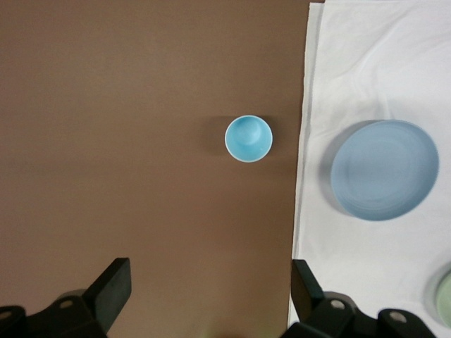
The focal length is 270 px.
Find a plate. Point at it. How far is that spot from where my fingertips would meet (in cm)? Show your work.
Where the fingertips would meet: at (210, 275), depth ~ 16.4 cm
Plate: at (384, 172), depth ~ 52.0 cm
Ahead = object depth - fingertip depth = 52.0 - 16.4 = 35.6 cm
Right of the fingertips ~ 31.1 cm
Down from the fingertips ~ -6.1 cm
Straight-line distance = sqrt(ahead**2 + right**2 + down**2) = sqrt(35.6**2 + 31.1**2 + (-6.1)**2) = 47.7 cm
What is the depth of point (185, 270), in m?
0.607
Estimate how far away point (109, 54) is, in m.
0.485
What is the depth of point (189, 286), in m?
0.619
